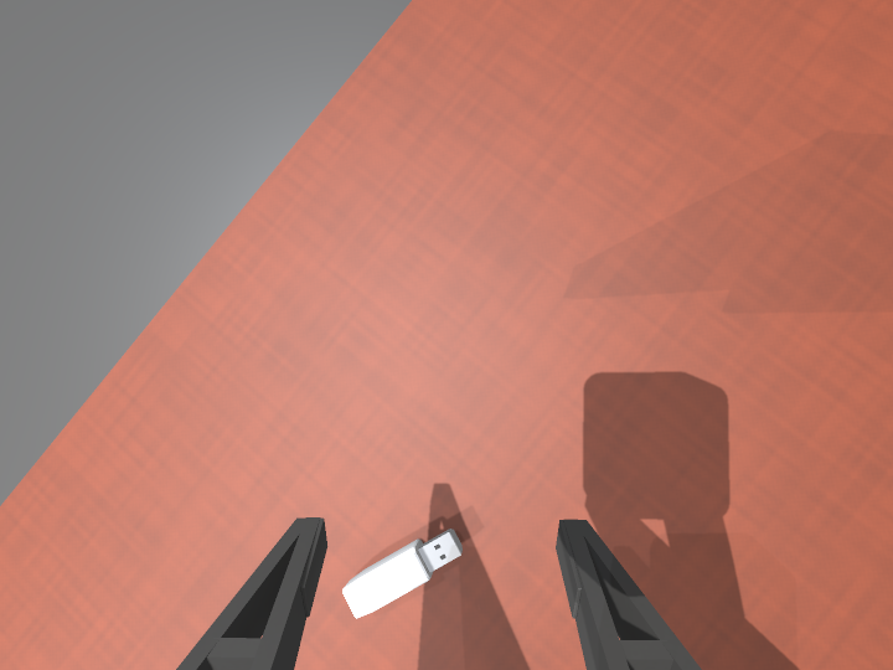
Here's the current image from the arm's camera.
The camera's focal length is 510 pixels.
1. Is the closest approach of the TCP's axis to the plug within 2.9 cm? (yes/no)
No.
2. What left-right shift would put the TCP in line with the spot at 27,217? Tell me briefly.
For the spot at 27,217: 16.9 cm to the left.
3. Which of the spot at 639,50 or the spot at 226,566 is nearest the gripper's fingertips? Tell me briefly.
Closest is the spot at 226,566.
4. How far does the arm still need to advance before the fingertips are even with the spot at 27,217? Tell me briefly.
About 13.5 cm, forward only.
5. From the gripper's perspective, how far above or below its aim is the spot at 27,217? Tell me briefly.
2.9 cm up in the tool frame.
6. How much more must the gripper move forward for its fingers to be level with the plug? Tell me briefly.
Looks like 4.1 cm.
